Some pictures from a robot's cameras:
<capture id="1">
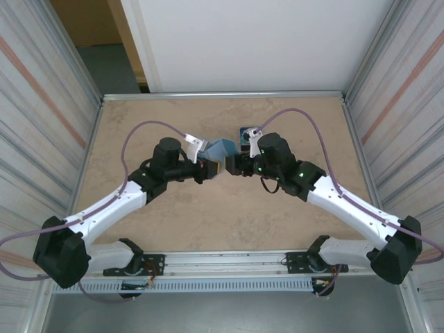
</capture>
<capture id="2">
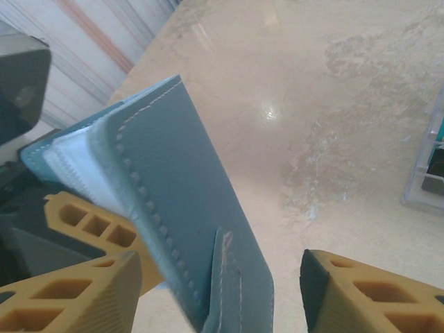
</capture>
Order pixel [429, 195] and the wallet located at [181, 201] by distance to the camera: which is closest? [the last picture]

the wallet located at [181, 201]

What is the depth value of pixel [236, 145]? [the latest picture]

16.7 inches

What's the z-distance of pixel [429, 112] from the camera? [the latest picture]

12.6 inches

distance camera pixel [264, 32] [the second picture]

20.3 inches

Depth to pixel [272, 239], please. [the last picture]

13.1 inches

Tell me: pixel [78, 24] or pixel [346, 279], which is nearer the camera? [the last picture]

pixel [346, 279]

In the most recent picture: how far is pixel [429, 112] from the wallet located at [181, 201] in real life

13.9 inches

